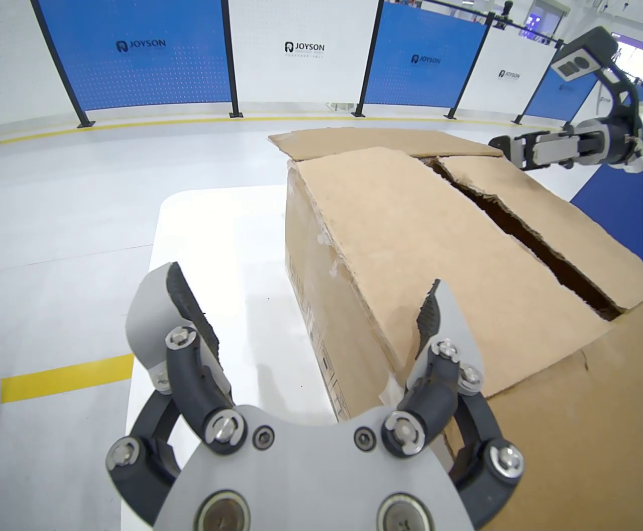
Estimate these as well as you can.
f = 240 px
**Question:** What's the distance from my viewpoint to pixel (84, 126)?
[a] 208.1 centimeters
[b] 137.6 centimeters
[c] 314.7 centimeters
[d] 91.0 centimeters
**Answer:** [a] 208.1 centimeters

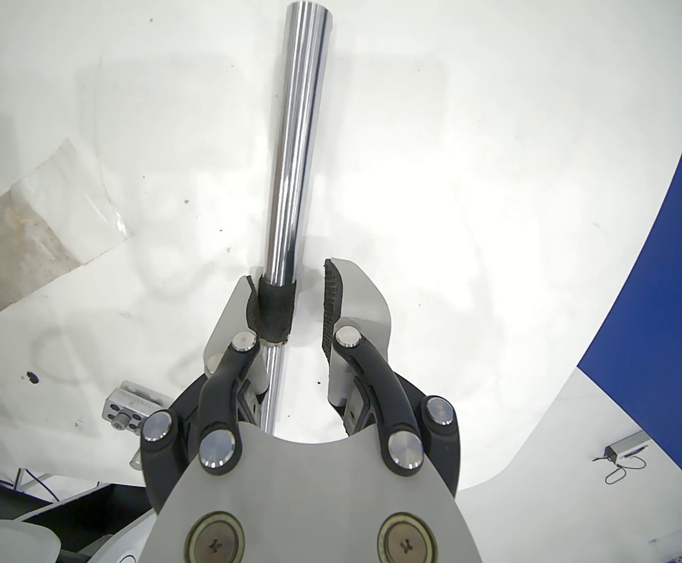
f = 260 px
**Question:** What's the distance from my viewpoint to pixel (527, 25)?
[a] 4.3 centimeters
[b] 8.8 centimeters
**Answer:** [b] 8.8 centimeters

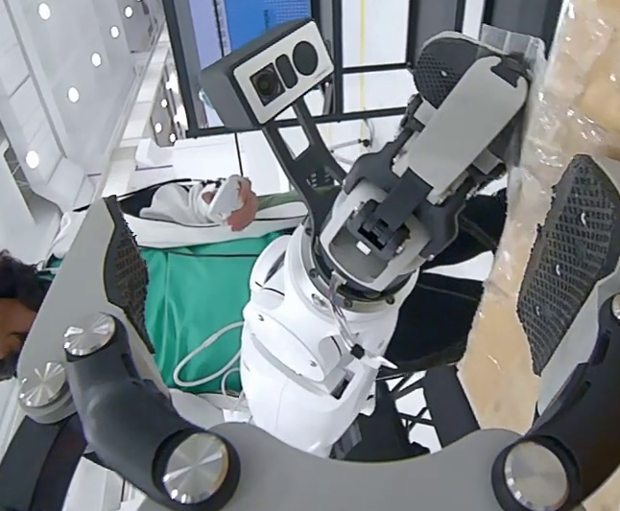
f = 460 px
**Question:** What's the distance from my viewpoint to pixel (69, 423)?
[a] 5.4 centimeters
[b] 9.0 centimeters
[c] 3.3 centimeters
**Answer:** [b] 9.0 centimeters

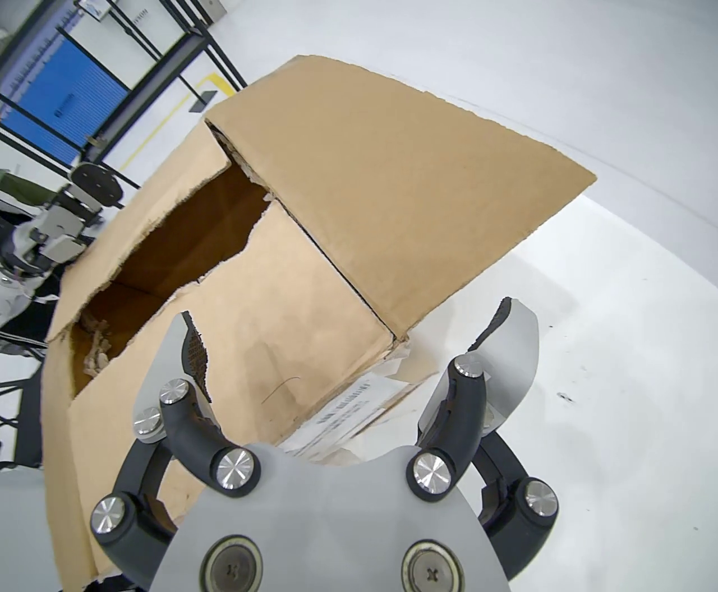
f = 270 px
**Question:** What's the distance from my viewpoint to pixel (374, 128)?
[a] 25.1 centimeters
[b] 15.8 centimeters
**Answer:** [b] 15.8 centimeters

